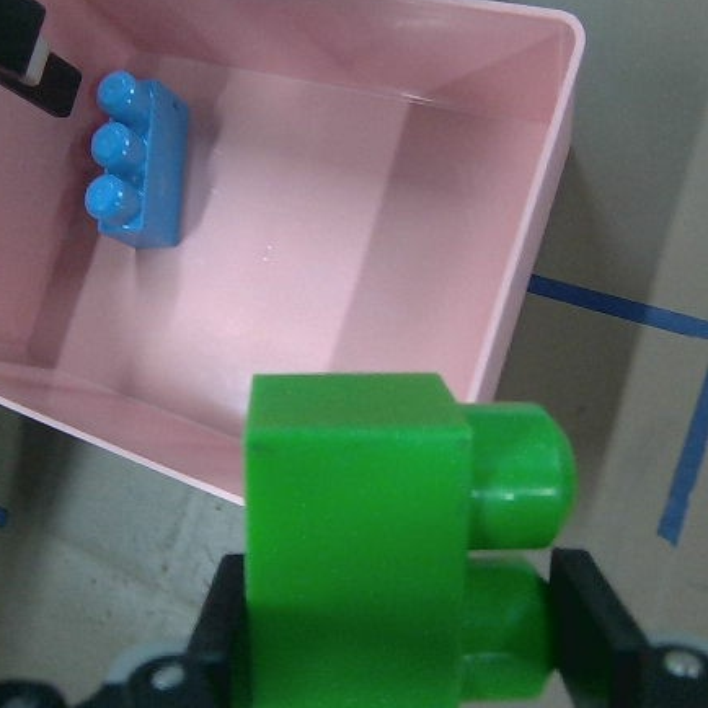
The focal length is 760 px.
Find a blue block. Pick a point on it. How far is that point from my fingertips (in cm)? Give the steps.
Where the fingertips would meet: pixel (403, 589), depth: about 16.0 cm
Blue block: pixel (139, 149), depth: about 44.7 cm
Forward = object depth - fingertip depth = 44.7 - 16.0 = 28.7 cm
Right of the fingertips: about -13.4 cm
Down from the fingertips: about -15.6 cm
Straight-line distance = sqrt(forward^2 + right^2 + down^2) = sqrt(28.7^2 + (-13.4)^2 + (-15.6)^2) = 35.3 cm
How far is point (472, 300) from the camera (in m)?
0.414
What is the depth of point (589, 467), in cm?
38.3
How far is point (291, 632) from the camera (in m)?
0.130
